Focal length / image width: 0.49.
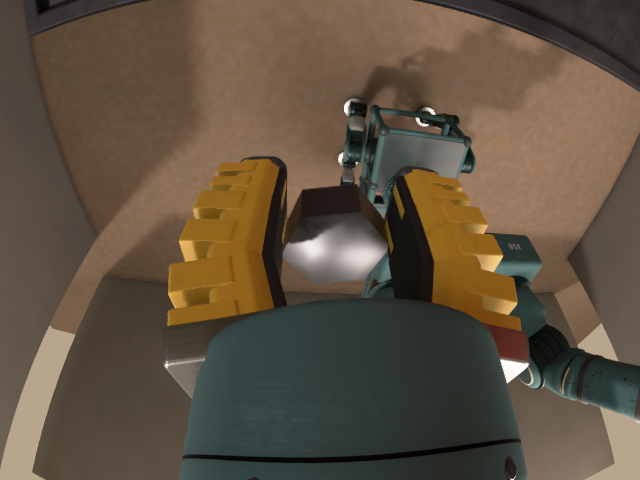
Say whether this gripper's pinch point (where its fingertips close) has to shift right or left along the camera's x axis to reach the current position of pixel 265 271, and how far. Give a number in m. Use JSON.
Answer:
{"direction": "left", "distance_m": 0.020}

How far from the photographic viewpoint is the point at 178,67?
43.97 inches

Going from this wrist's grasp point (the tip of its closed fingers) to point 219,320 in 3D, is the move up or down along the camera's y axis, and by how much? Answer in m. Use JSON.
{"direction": "down", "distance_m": 0.027}

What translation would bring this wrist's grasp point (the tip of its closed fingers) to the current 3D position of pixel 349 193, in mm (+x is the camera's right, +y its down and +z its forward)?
(4, -7, 3)

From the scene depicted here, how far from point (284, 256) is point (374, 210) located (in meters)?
0.041

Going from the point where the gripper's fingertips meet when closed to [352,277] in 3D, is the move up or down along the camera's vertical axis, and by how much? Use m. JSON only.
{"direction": "down", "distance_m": 0.026}

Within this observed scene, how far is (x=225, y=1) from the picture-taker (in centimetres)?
94.0

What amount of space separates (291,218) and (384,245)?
3.9cm

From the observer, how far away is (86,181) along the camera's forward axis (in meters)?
1.491

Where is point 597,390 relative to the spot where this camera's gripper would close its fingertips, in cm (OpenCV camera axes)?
(45.2, 26.0, 22.0)

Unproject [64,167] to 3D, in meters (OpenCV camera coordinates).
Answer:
(-1.488, -0.422, 1.389)

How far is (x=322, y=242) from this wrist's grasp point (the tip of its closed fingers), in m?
0.014

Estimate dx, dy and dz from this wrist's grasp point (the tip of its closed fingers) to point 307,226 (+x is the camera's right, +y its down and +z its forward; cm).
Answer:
(-1.2, 0.6, -0.4)

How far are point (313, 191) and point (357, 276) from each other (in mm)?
39

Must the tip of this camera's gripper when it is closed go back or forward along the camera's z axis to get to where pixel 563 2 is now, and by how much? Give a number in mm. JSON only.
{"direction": "forward", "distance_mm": 213}

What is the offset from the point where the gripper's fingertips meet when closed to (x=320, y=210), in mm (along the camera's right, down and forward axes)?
(-7, 0, -3)

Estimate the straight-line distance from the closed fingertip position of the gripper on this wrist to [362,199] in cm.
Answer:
1.1

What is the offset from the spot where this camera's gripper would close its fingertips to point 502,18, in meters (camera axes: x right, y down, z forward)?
(0.284, -0.343, 0.241)

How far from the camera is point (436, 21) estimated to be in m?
0.988

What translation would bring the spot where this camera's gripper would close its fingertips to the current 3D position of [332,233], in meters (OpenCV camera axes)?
(-0.003, 0.008, -0.004)
